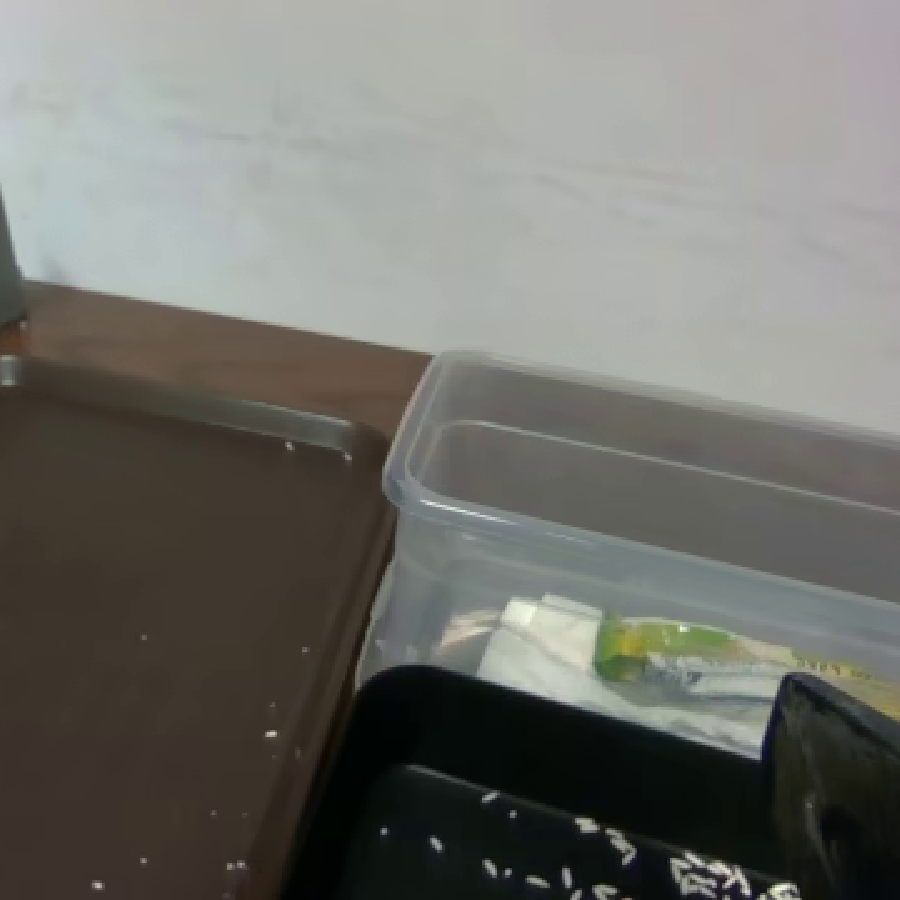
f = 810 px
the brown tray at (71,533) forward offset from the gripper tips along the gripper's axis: 26.3 cm
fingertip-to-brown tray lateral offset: left: 13.8 cm
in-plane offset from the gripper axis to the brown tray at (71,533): left: 13.8 cm and down: 12.8 cm
